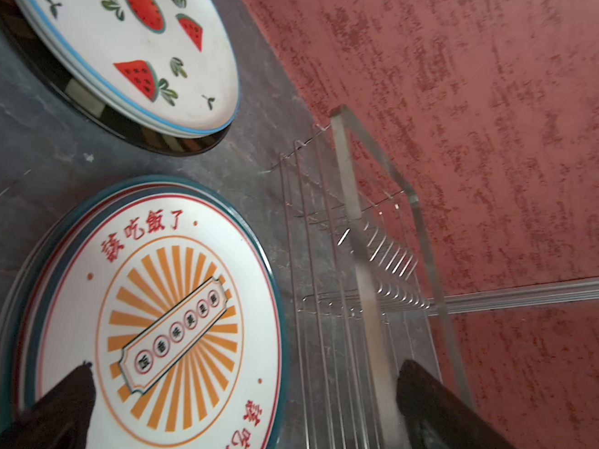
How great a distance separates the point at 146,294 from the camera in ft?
0.57

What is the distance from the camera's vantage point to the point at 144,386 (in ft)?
0.54

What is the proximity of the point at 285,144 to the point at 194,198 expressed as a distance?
260mm

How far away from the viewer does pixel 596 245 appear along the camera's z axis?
2.522 feet

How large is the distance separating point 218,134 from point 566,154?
631 mm

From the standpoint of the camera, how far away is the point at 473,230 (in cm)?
77.9

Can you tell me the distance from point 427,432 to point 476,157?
644 millimetres

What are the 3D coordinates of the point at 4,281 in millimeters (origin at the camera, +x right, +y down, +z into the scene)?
(-149, 28, 133)

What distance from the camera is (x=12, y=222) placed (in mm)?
141

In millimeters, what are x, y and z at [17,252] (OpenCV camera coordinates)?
(-149, 15, 140)

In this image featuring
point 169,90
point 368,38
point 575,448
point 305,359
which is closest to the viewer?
point 169,90

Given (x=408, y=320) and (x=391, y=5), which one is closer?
(x=391, y=5)

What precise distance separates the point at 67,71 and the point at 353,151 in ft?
1.86

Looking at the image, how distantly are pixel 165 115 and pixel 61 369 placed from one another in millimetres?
159

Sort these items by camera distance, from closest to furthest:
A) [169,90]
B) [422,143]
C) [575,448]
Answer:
1. [169,90]
2. [422,143]
3. [575,448]

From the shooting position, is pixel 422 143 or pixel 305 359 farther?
pixel 422 143

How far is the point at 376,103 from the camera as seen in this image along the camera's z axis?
1.906ft

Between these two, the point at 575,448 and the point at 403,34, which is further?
the point at 575,448

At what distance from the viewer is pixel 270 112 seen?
43.5cm

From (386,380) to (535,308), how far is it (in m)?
0.83

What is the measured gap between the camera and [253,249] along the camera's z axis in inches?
10.43

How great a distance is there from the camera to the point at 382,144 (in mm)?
640

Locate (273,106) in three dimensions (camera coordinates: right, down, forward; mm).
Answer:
(-41, -165, 450)
